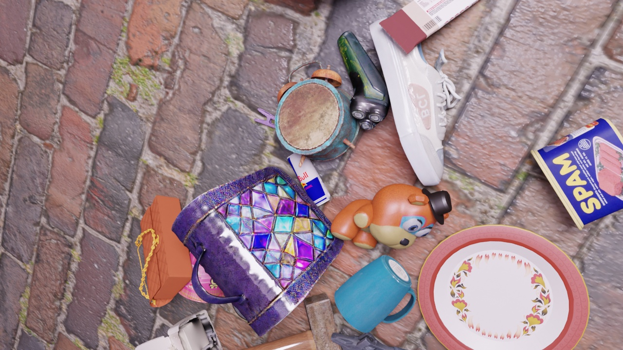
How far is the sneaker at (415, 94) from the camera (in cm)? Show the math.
Opposite edges: (379, 21), (424, 185)
Real span across the line of sight ≈ 23.2 cm
Apparent span = √((424 - 379)² + (185 - 21)²) = 170 px
Focal length ≈ 450 px
Depth = focal length · real span / apparent span = 450 · 23.2 / 170 = 61.4 cm
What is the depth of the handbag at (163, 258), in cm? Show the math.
Opposite edges: (157, 195), (166, 304)
Real span across the line of sight ≈ 20.1 cm
Apparent span = √((166 - 157)² + (304 - 195)²) = 109 px
Depth = focal length · real span / apparent span = 450 · 20.1 / 109 = 83.0 cm
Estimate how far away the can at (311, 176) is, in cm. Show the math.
Opposite edges: (294, 153), (324, 203)
Real span across the line of sight ≈ 9.5 cm
Apparent span = √((324 - 294)² + (203 - 153)²) = 58 px
Depth = focal length · real span / apparent span = 450 · 9.5 / 58 = 73.7 cm
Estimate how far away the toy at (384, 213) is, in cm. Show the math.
Opposite edges: (335, 216), (448, 216)
Real span across the line of sight ≈ 16.6 cm
Apparent span = 448 - 335 = 113 px
Depth = focal length · real span / apparent span = 450 · 16.6 / 113 = 66.1 cm
